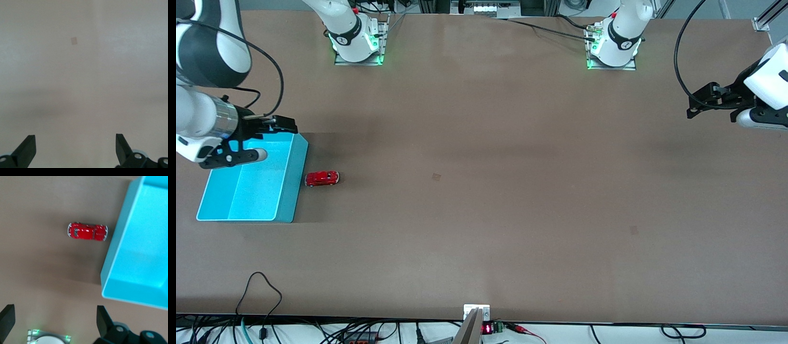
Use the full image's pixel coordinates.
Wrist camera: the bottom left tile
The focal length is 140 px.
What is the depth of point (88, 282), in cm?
50.0
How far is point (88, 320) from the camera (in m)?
0.574
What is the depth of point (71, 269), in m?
0.484
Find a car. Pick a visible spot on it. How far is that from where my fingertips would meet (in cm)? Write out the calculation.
Where the fingertips would meet: pixel (57, 308), depth ≈ 16.4 cm
Car: pixel (87, 232), depth ≈ 39.3 cm
Ahead = object depth - fingertip depth = 39.3 - 16.4 = 22.9 cm
Right of the fingertips ≈ 7.1 cm
Down from the fingertips ≈ -13.2 cm
Total distance = √(ahead² + right² + down²) = √(22.9² + 7.1² + (-13.2)²) = 27.4 cm
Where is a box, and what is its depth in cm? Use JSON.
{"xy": [137, 261], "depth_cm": 45.5}
